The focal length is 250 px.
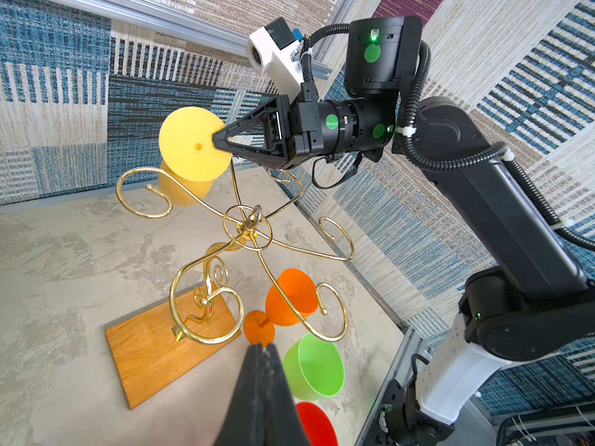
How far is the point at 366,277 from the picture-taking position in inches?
34.95

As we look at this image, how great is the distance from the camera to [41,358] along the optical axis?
1.064ft

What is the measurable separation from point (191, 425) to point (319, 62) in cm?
81.2

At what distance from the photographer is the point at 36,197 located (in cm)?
45.2

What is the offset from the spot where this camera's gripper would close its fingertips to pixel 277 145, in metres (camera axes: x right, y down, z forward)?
(-0.008, -0.126, 0.170)

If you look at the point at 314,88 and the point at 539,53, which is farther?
the point at 539,53

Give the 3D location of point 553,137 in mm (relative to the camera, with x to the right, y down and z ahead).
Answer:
(494, -158, 567)

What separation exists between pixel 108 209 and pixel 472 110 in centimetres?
84.8

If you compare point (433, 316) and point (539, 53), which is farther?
point (433, 316)

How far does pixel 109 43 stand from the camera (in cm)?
37.9

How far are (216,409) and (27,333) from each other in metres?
0.32

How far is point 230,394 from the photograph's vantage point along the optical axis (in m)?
0.44

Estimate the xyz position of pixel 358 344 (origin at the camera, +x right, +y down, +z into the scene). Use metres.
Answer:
(0.149, 0.291, 0.682)

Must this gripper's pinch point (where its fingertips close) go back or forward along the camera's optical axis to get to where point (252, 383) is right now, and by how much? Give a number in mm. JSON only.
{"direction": "back", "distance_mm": 22}

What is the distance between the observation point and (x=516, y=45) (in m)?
0.56

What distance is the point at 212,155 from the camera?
25.5 centimetres

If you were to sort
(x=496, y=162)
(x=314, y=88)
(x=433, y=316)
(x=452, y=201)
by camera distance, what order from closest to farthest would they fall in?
(x=314, y=88), (x=496, y=162), (x=452, y=201), (x=433, y=316)

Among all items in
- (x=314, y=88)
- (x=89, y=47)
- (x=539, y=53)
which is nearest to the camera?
(x=314, y=88)

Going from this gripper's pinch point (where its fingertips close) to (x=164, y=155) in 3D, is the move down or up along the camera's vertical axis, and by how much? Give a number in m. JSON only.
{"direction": "up", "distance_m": 0.111}

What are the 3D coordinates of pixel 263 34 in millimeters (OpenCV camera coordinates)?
(-37, -187, 257)

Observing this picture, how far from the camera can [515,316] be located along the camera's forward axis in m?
0.32

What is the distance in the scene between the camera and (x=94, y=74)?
1.288 feet

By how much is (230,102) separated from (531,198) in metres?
0.64

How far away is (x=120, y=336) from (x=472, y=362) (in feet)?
1.71

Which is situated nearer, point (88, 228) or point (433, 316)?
point (88, 228)

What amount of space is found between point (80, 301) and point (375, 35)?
0.56m

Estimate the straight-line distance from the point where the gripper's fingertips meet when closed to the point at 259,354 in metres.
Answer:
0.01
